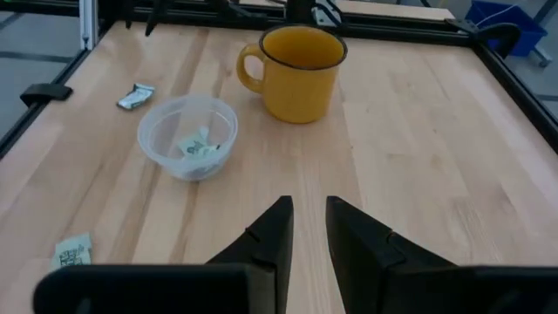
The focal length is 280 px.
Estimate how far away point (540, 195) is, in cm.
34.8
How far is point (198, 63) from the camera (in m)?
0.475
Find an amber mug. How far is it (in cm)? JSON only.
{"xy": [301, 52], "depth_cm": 40.1}
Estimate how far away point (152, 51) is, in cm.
48.7
